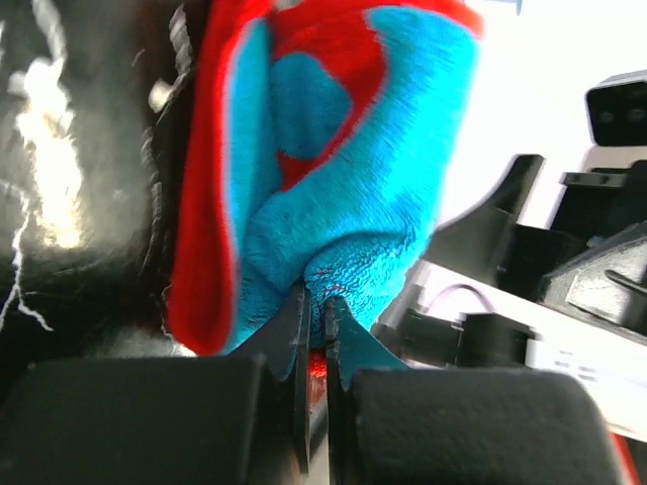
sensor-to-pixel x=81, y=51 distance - 0.085 m
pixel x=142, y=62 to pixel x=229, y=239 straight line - 0.055 m
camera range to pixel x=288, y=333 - 0.093 m
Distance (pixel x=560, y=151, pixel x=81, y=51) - 0.743 m
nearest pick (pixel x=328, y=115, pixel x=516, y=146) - pixel x=328, y=115
